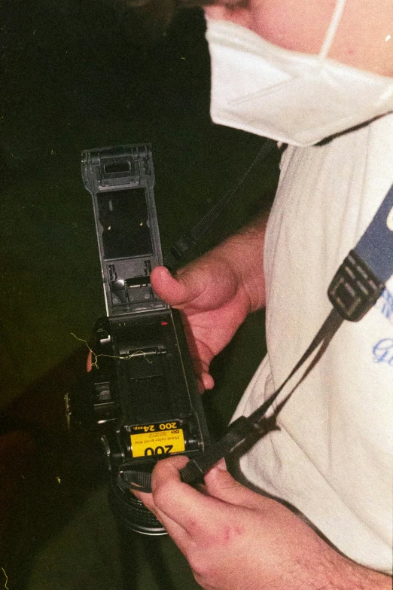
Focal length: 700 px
[request] What's the depth of the black nylon strap at 244,423 in this frame? Report lengths in cm. No need to be exact. Spell it out.
[reply] Forty-two centimetres.
[request] depth of the camera
Report lengths in cm. No need to be exact. Spell it out.
[reply] Forty-nine centimetres.
